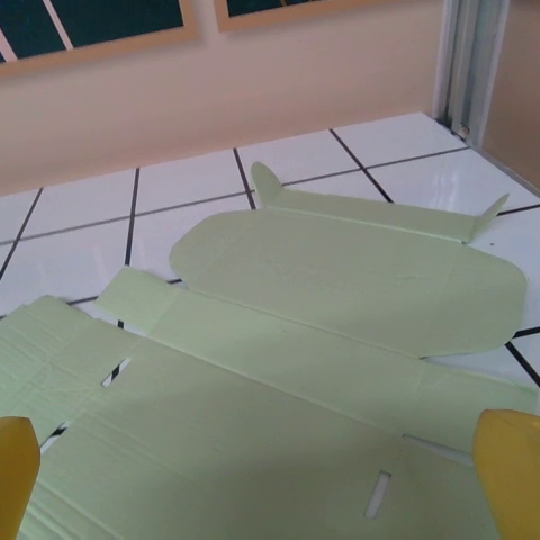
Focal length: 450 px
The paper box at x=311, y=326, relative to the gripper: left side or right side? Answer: right
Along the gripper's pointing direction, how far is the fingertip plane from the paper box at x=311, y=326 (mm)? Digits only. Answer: 140
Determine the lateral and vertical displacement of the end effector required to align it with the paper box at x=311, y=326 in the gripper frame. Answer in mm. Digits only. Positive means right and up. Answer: [35, -64]
